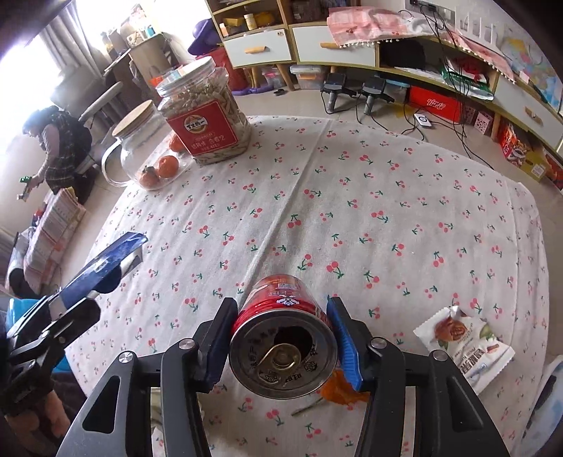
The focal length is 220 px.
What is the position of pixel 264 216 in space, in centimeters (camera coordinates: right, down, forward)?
(-2.0, -3.4, 23.3)

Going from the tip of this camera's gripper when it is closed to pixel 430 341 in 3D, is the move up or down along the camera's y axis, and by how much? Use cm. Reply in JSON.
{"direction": "down", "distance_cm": 4.0}

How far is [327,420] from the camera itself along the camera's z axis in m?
0.140

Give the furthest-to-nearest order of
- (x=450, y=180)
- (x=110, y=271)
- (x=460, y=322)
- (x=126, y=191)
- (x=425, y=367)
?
(x=126, y=191) > (x=450, y=180) > (x=460, y=322) > (x=110, y=271) > (x=425, y=367)

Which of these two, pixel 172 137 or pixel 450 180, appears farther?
pixel 172 137

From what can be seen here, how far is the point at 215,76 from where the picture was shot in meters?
0.196

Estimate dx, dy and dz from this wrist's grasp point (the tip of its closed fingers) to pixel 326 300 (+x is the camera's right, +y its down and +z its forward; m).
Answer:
(0.038, 0.011, 0.058)

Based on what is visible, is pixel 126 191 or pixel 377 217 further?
pixel 126 191

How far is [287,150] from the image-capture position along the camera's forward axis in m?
0.270

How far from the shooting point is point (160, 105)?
205mm

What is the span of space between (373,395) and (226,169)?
0.298m

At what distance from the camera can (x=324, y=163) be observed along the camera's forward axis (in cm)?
25.0

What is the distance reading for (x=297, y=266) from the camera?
0.206m

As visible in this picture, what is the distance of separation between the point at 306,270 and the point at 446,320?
0.464 ft

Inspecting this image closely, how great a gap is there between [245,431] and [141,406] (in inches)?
5.98

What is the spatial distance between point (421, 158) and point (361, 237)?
15.2 cm

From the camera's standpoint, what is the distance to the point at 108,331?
0.218 meters

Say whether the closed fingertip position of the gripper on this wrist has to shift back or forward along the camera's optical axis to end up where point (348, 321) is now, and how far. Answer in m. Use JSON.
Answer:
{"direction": "back", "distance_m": 0.038}

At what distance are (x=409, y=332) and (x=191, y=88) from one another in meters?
0.349

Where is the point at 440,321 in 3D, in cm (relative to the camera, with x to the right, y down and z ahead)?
(13.5, 6.3, 14.2)

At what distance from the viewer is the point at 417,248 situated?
0.607 feet

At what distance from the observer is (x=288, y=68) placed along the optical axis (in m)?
0.819

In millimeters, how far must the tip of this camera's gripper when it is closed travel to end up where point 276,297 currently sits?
32

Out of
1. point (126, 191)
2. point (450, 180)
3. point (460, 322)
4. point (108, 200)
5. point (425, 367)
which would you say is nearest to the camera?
point (425, 367)

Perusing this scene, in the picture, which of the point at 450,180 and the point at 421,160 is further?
the point at 421,160

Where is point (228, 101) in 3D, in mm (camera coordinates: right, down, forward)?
(-71, -190, 228)

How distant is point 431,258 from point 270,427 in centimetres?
22.1
